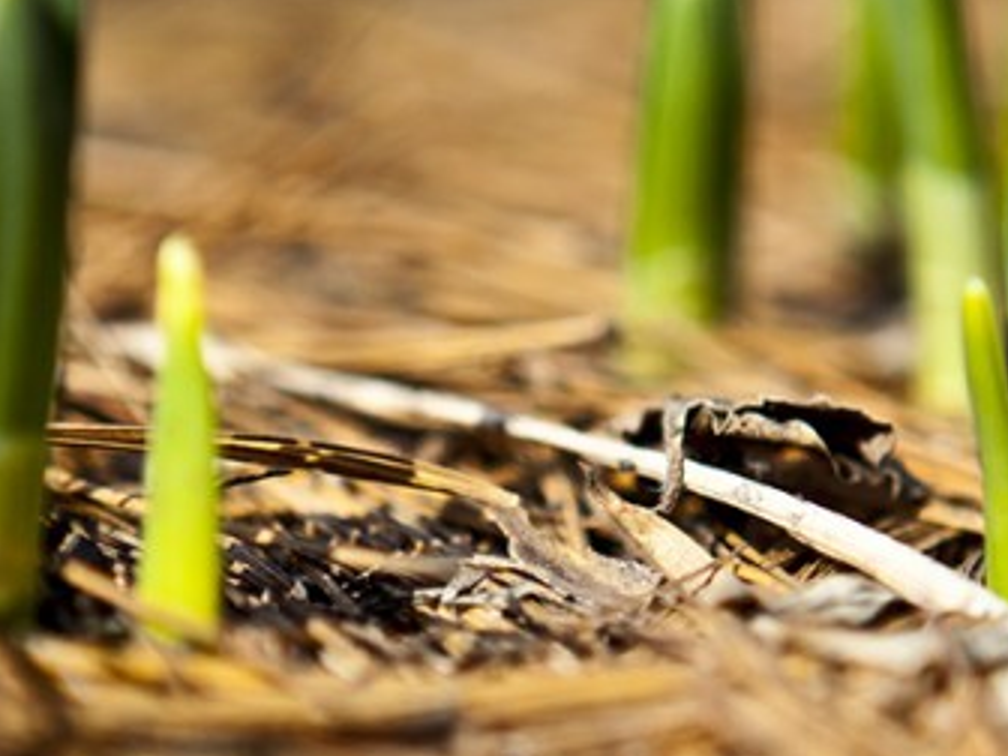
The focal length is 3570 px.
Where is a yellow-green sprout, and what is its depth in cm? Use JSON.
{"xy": [184, 463], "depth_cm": 30.0}
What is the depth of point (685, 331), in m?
0.402
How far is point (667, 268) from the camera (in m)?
0.401
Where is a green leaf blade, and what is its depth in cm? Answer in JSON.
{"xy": [4, 265], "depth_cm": 29.1}
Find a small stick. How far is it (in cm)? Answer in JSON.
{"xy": [658, 472], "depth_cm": 33.7}
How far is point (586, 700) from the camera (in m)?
0.302
